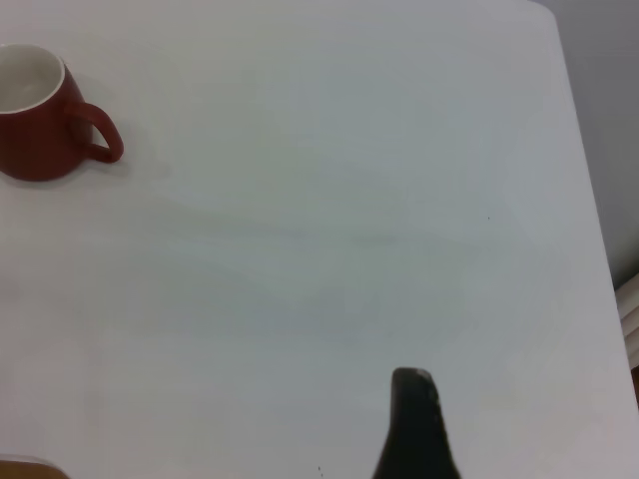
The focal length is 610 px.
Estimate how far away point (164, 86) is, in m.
0.61
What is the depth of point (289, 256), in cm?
53.1
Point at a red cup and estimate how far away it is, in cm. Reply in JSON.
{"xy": [46, 114], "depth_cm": 48.0}
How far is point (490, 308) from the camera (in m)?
0.52
